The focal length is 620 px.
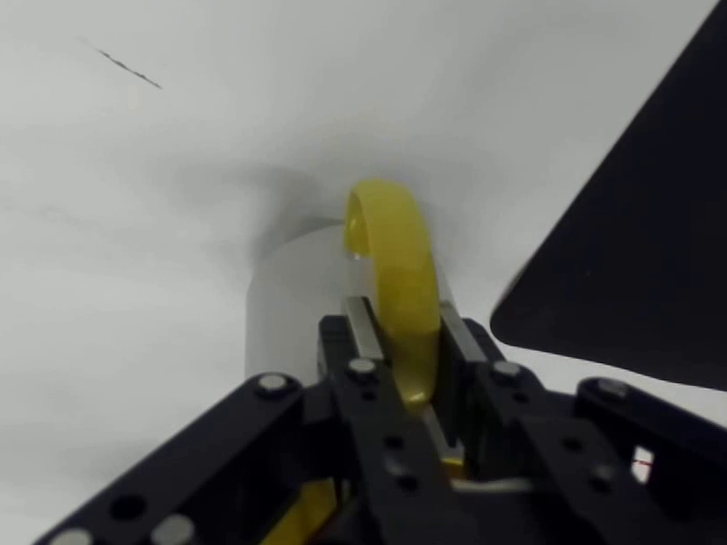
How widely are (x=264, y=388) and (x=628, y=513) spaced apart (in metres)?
0.062

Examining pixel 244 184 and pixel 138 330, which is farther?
pixel 138 330

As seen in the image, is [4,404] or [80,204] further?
[4,404]

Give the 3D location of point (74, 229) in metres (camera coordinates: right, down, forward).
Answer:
(-0.111, -0.017, 0.225)

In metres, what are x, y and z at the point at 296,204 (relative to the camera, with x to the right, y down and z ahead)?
(-0.025, -0.025, 0.228)

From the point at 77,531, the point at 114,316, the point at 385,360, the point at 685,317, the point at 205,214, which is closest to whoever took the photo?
the point at 77,531

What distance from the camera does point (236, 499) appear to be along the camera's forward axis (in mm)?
101

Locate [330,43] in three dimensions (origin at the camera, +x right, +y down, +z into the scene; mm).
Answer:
(-10, -70, 188)

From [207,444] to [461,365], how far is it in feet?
0.201

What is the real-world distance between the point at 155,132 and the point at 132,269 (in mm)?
66

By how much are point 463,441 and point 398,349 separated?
0.027 metres

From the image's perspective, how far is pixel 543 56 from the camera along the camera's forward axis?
7.84 inches

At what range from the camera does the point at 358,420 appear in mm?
105

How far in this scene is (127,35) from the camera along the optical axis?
179 millimetres

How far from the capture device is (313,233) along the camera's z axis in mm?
228

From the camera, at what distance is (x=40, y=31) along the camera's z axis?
0.573ft

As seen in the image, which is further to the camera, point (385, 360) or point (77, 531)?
point (385, 360)

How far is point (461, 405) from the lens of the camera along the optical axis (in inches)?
5.52

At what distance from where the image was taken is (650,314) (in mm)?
283

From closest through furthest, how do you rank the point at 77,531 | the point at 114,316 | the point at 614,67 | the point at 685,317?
1. the point at 77,531
2. the point at 614,67
3. the point at 114,316
4. the point at 685,317

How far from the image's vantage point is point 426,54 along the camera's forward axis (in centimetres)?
19.4

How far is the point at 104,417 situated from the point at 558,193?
0.243m

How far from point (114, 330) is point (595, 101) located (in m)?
0.210
